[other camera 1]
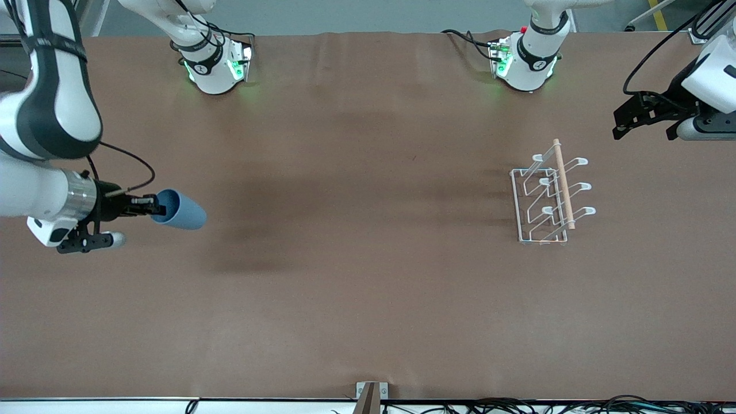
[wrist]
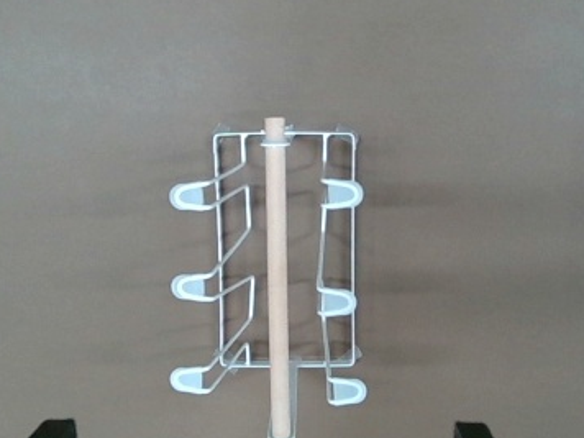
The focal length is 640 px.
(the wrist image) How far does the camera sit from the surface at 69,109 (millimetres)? About 606 mm.
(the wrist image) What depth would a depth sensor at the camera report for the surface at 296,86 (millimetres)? Maybe 595 mm.
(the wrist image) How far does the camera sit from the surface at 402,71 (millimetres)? Around 590 mm.
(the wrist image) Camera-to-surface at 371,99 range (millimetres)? I'd say 595 mm.
